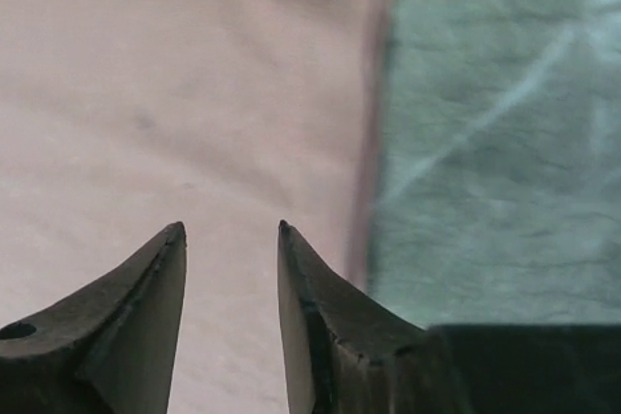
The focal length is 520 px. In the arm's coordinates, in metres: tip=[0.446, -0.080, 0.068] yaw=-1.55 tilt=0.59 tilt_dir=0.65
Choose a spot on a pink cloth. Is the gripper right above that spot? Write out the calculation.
Pink cloth: pixel (32, 104)
Going straight down, the gripper lands at: (286, 169)
Gap right in the image ≈ -0.116 m
Gap up in the image ≈ 0.013 m
Image right, in the arm's axes = (cos(yaw), sin(yaw)) = (cos(-1.55), sin(-1.55)) = (0.021, -1.000)
Image up, in the arm's axes = (-sin(yaw), cos(yaw)) = (1.000, 0.021)
Move = gap right × image right + gap up × image up = -0.116 × (0.021, -1.000) + 0.013 × (1.000, 0.021) = (0.011, 0.116) m
Goal = tip + move = (0.446, -0.080) + (0.011, 0.116) = (0.457, 0.036) m
Length of the move = √(0.011² + 0.116²) = 0.117 m
Lined up (within 0.02 m)? 0.117 ≥ 0.02, so no
